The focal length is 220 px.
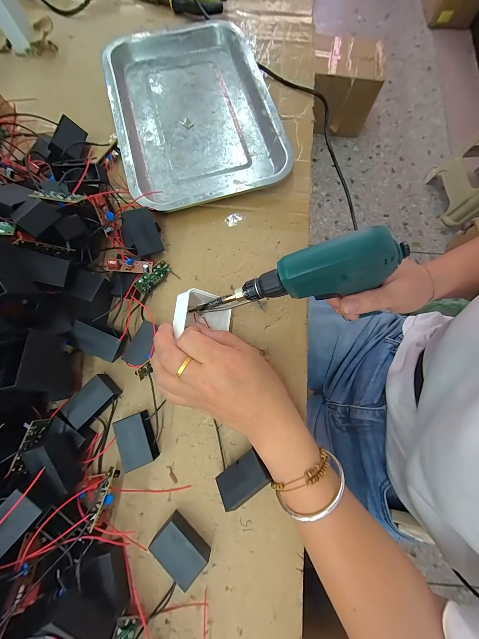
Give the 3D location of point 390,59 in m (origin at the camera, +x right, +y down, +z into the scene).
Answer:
(1.031, -1.754, 1.472)

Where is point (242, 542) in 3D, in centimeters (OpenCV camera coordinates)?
(0.4, 21.3, 20.4)

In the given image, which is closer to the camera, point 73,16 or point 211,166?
point 211,166

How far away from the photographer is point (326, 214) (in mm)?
1216

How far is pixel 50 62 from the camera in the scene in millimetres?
350

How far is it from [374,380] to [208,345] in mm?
282

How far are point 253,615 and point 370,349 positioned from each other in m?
0.35

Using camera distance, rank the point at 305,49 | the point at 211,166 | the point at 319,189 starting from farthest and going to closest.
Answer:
the point at 319,189, the point at 305,49, the point at 211,166

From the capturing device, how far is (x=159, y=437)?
22.9 cm

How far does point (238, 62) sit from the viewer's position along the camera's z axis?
1.106 feet

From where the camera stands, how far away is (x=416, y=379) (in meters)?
0.27

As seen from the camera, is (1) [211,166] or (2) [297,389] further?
(1) [211,166]

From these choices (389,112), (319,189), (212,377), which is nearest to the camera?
(212,377)

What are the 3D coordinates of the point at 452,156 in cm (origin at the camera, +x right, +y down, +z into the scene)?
(113.7, -86.1, 113.5)

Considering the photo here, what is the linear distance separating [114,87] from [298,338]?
0.42 meters

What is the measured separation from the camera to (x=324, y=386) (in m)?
0.42

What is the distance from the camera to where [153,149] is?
31.1cm

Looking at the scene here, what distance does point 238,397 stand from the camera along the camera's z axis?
6.66 inches

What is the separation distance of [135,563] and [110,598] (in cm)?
2.4

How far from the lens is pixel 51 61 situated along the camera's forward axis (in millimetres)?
351

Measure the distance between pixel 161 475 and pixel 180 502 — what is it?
31 millimetres

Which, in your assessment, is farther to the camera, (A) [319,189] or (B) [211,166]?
(A) [319,189]

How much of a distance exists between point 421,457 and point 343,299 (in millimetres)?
162
